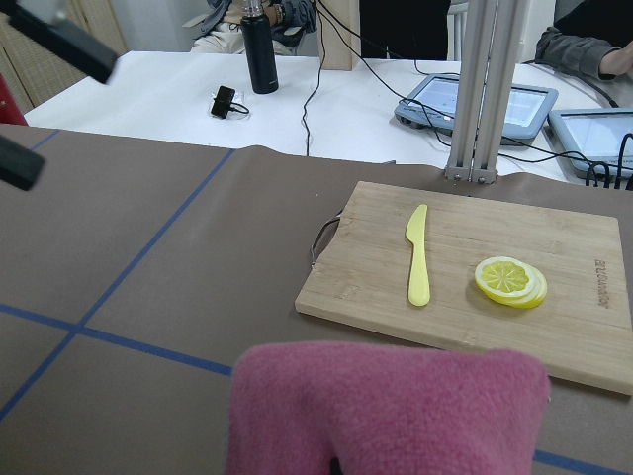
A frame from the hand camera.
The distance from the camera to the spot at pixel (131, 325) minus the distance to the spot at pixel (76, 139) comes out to -366 mm.
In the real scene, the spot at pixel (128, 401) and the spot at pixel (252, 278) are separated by 189 mm, point to point.
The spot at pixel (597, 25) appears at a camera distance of 1096 mm.
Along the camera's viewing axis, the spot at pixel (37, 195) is 746 mm out.
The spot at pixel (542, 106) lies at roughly 956 mm from the camera.
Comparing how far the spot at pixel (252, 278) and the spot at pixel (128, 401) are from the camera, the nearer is the spot at pixel (128, 401).
